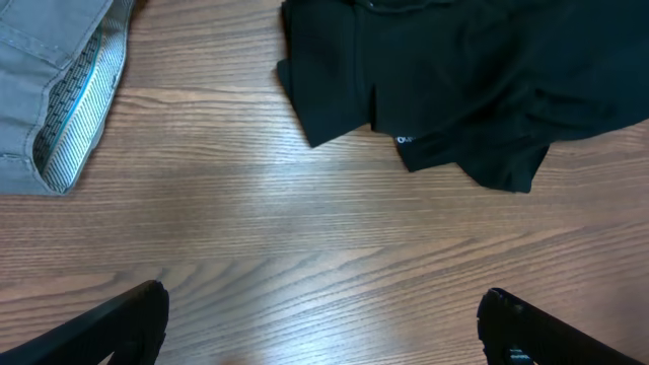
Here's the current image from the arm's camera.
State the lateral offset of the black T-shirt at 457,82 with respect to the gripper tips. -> Right 14.2 centimeters
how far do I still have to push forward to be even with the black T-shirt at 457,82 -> Around 29.3 centimeters
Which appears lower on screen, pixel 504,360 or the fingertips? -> Pixel 504,360
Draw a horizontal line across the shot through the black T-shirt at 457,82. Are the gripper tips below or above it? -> Below
